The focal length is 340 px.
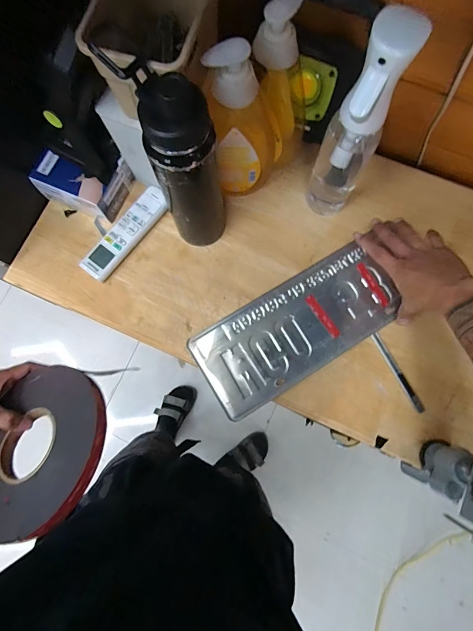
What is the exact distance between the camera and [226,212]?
0.566 m

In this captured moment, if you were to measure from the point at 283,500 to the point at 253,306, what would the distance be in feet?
3.512

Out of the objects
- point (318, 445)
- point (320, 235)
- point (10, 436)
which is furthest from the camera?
point (318, 445)

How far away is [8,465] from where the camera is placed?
40.7 cm

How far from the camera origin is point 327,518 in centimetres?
123.0

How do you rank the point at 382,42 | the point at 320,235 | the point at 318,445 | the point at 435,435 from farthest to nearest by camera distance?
the point at 318,445 → the point at 320,235 → the point at 435,435 → the point at 382,42

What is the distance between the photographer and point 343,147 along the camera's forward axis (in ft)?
1.455

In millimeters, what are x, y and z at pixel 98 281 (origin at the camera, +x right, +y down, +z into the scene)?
(-221, -54, 543)

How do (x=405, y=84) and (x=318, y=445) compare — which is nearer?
(x=405, y=84)

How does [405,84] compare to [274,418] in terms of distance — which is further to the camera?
[274,418]

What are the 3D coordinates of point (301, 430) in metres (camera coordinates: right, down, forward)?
(0.249, 0.442, 1.301)

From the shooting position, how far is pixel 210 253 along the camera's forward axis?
0.558 metres

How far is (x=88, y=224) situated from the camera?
561 mm

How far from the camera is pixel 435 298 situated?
40.2cm

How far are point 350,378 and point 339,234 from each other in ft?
0.765

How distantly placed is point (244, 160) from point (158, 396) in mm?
1014

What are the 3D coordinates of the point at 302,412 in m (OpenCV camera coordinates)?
(0.098, 0.144, 0.502)

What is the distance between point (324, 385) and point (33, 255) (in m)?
0.509

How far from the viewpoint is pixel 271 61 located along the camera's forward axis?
0.397 m

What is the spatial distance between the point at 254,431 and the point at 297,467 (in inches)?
8.35

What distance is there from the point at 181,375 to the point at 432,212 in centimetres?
101.0

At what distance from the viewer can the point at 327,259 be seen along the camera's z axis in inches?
21.00
